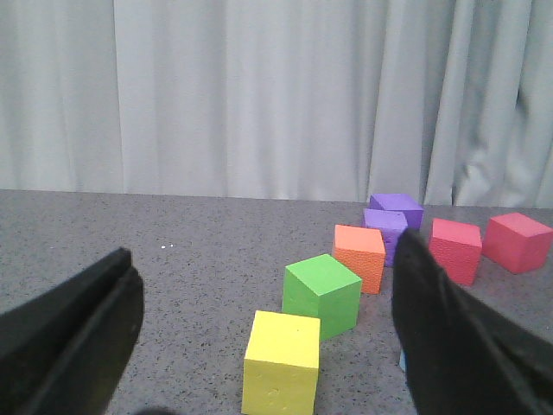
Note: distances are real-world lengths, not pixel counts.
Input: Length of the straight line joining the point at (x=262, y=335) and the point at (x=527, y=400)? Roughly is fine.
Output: roughly 32 centimetres
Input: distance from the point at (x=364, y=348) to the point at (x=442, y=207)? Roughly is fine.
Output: roughly 44 centimetres
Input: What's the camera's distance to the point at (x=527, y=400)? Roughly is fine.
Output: roughly 6 centimetres
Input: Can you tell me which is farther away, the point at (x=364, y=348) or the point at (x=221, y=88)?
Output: the point at (x=221, y=88)
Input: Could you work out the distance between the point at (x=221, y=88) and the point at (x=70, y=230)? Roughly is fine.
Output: roughly 33 centimetres
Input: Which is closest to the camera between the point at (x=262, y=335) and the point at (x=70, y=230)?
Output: the point at (x=262, y=335)
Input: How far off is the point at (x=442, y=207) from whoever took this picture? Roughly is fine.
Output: roughly 80 centimetres
